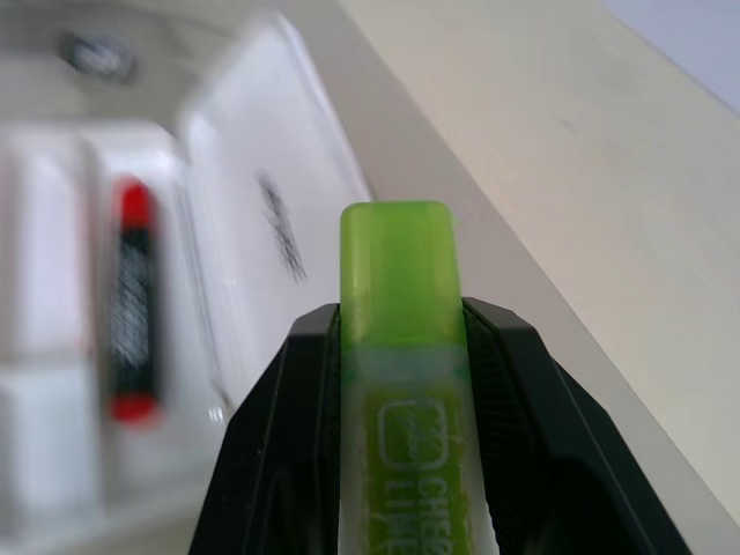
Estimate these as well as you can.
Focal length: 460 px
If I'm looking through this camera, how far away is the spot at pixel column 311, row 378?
The camera is 6.9 cm from the spot at pixel column 311, row 378.

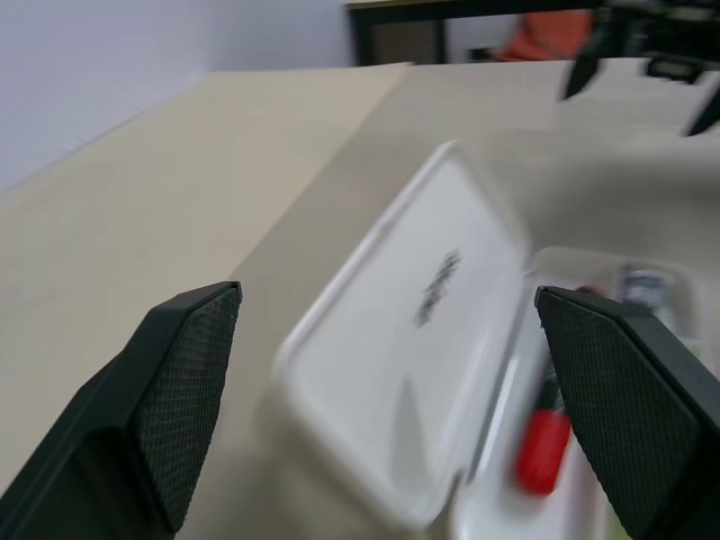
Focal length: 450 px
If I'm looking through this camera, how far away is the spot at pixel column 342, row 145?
The camera is 52.1 cm from the spot at pixel column 342, row 145.

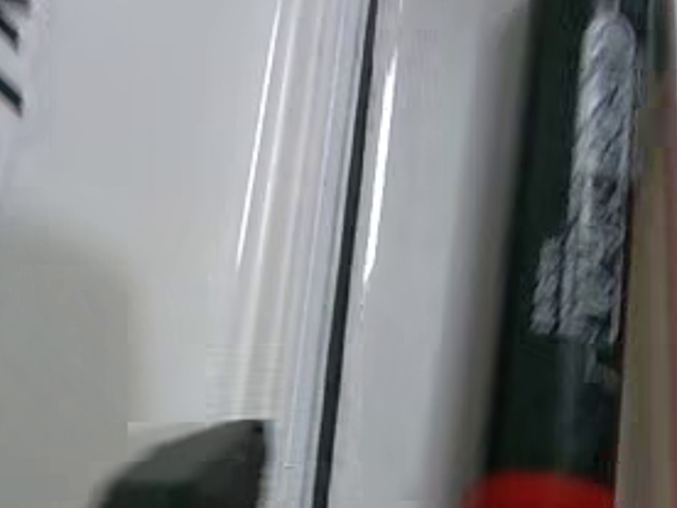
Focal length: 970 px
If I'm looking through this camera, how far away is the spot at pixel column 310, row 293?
The camera is 14.7 cm from the spot at pixel column 310, row 293.

